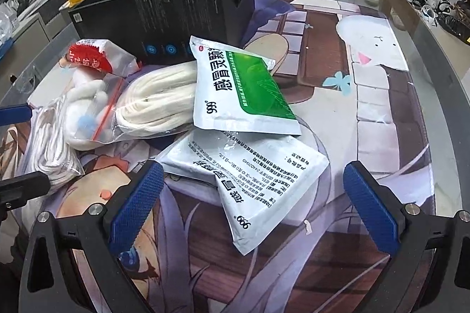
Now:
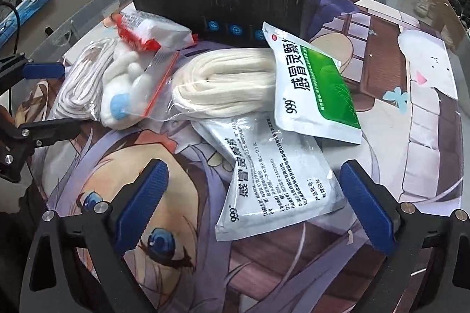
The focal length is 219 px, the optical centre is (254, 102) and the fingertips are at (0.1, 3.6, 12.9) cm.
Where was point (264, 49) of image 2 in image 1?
[194, 62]
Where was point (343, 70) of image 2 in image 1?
[278, 67]
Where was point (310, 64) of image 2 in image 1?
[235, 67]
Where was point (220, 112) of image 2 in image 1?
[159, 127]
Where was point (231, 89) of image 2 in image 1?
[165, 103]
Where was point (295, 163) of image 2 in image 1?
[241, 163]
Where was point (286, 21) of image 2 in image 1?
[212, 32]
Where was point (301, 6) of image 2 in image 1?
[222, 15]
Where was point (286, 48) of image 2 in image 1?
[211, 56]
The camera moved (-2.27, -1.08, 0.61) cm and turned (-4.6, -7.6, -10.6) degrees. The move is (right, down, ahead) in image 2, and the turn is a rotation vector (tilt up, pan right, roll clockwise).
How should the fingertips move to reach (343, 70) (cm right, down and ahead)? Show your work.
Same point in image 1: (278, 67)
Lens distortion: too large to triangulate
Estimated depth ≈ 16.8 cm
Right of the camera ≈ 7.3 cm
Down from the camera ≈ -2.7 cm
From the fingertips = (right, down, depth) - fingertips = (7.3, -2.7, 16.8) - (0.1, 3.6, 12.9) = (7.2, -6.3, 3.9) cm
If I closed now, would that point be between the fingertips? no
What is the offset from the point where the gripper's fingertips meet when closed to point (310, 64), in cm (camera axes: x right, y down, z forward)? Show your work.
Same point in image 1: (235, 67)
Lens distortion: small
Corrected for the turn = (235, 67) rotated by (4.6, 7.6, 10.6) degrees = (272, 49)
Disparity in x = 272 - 310 = -38 px
Pixels from centre = 272 - 254 = 18 px
Depth = (focal length · move right - pixels from centre · move ahead) / disparity = (219 · (-2.27) - 18 · 0.61) / (-38) = (-497.13 - 10.98) / (-38) = -508.11 / (-38) = 13.4 cm
Right of the camera = (x - centre x) · depth / focal length = (310 - 254) · 13.4 / 219 = 3.4 cm
Down from the camera = (y - centre y) · depth / focal length = (64 - 102) · 13.4 / 219 = -2.3 cm
From the fingertips = (right, down, depth) - fingertips = (3.4, -2.3, 13.4) - (0.1, 3.6, 12.9) = (3.3, -5.9, 0.5) cm
If I closed now, would that point be between the fingertips? no
